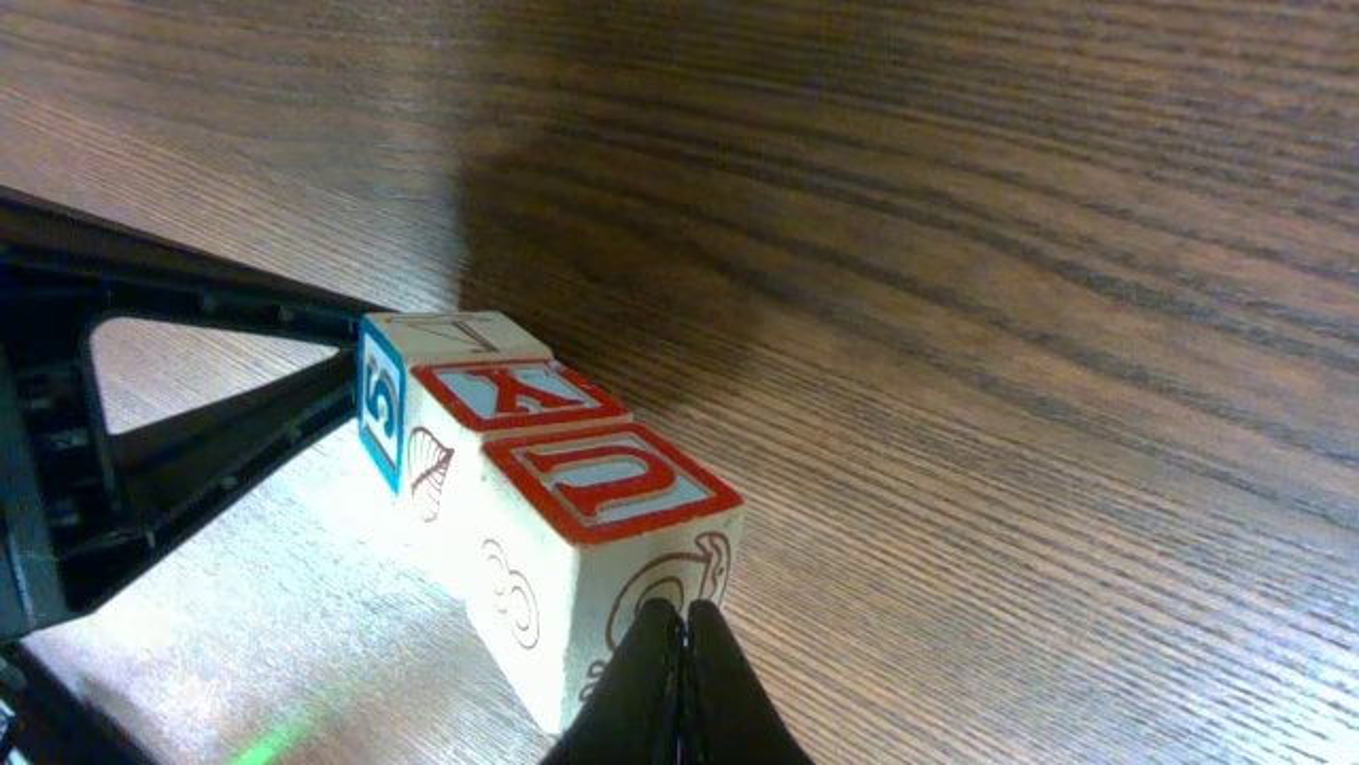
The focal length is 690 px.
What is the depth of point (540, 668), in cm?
9.7
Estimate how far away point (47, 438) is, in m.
0.108
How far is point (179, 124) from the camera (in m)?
0.210
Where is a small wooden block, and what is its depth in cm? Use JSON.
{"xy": [601, 530], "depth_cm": 9.1}
